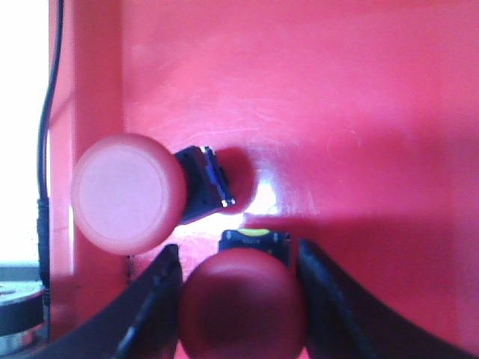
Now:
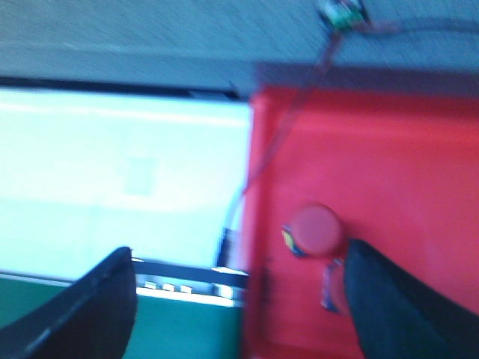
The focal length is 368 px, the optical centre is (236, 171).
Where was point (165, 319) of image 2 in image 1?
out of view
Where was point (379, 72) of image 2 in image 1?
out of view
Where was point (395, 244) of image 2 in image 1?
[349, 172]
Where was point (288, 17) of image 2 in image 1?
out of view
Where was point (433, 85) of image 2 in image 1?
out of view
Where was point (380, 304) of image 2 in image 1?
on the gripper
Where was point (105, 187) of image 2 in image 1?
out of view
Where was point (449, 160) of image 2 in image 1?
out of view
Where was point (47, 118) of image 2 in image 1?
out of view
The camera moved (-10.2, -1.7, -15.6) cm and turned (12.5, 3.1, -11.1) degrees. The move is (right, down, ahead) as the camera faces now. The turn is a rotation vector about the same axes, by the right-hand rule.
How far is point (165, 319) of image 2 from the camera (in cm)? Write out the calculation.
Same point in image 1: out of view, so can't triangulate
Depth by eye: about 26.6 cm
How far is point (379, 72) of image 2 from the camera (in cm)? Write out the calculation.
Same point in image 1: out of view, so can't triangulate
Depth by eye: about 28.7 cm
